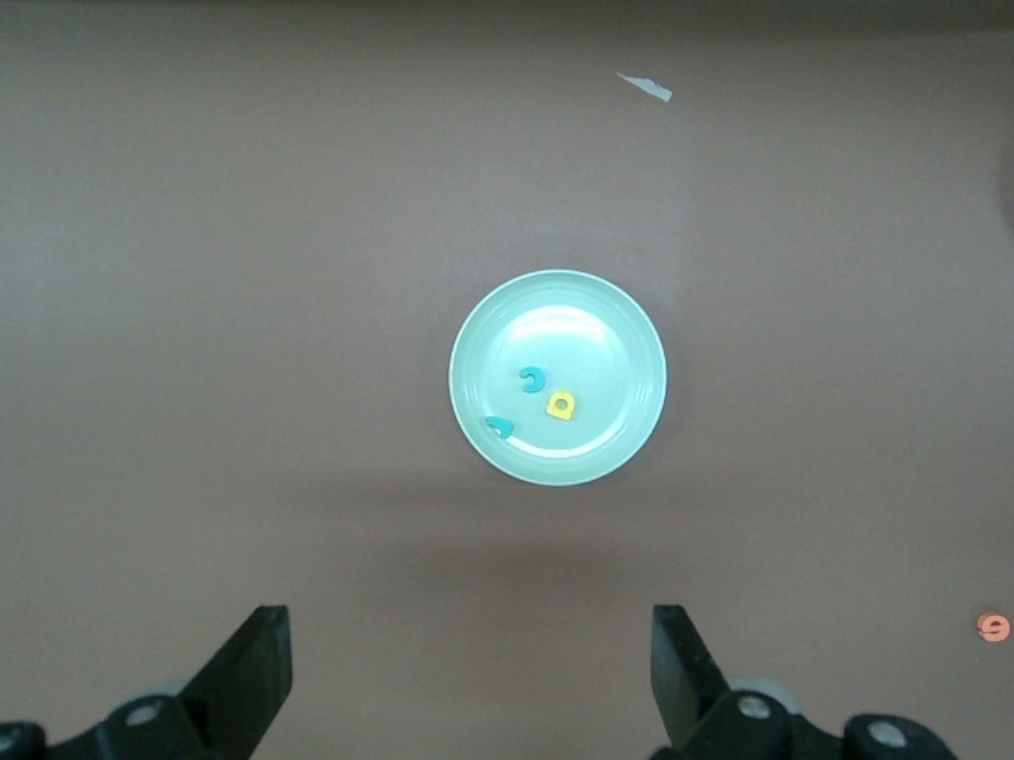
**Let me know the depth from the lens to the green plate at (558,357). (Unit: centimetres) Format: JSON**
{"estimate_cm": 57.8}

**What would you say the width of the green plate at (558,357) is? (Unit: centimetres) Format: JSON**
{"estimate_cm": 19.7}

